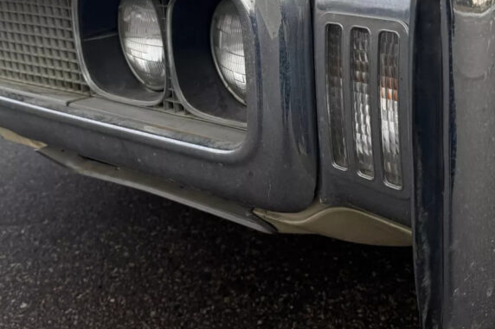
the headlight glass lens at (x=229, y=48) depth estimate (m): 1.39
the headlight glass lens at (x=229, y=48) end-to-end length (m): 0.14
